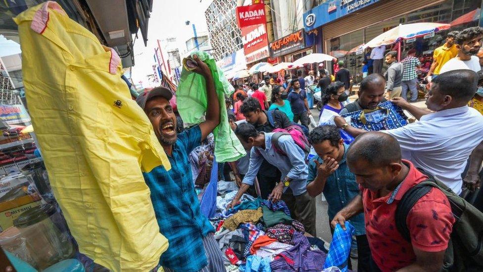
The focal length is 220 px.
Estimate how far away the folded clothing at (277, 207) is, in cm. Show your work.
Endpoints: (262, 203), (290, 212)
Physical size ≈ 39.7 cm
Apparent size = √((290 - 262)² + (212 - 203)²) = 29 px
Depth = focal length × physical size / apparent size = 220 × 39.7 / 29 = 301.2 cm
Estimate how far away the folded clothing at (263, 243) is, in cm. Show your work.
Endpoints: (251, 254), (276, 239)
Physical size ≈ 33.4 cm
Apparent size = √((276 - 251)² + (254 - 239)²) = 29 px
Depth = focal length × physical size / apparent size = 220 × 33.4 / 29 = 253.4 cm
